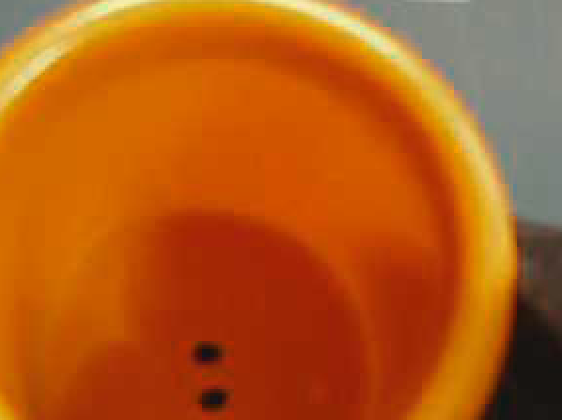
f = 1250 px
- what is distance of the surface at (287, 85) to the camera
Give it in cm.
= 14.1
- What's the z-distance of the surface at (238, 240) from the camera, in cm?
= 16.1
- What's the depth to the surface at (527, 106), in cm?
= 18.7
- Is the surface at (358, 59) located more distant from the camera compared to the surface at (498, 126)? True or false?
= false
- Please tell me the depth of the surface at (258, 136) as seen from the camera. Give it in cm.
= 14.9
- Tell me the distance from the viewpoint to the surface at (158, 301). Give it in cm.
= 16.2
